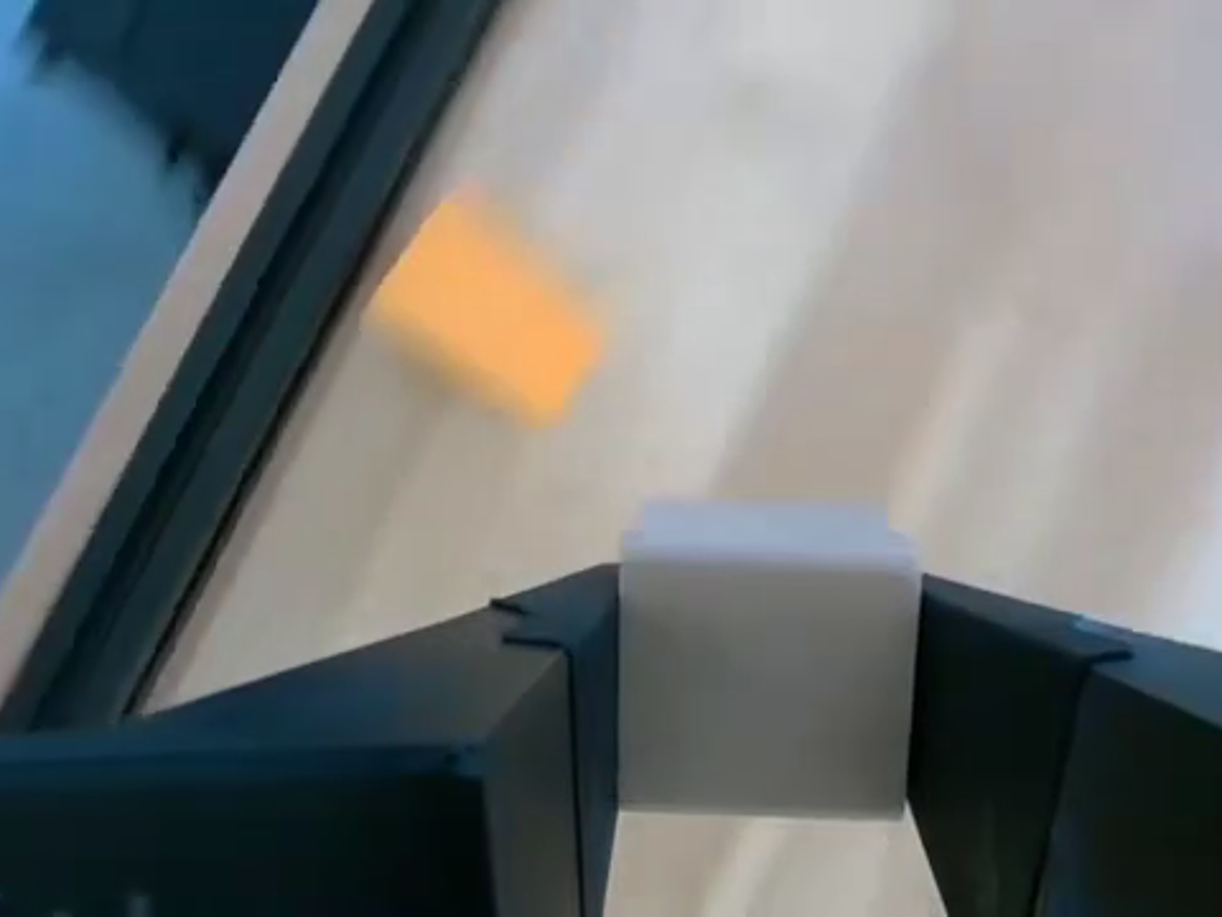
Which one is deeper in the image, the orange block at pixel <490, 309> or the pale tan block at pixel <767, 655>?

It would be the orange block.

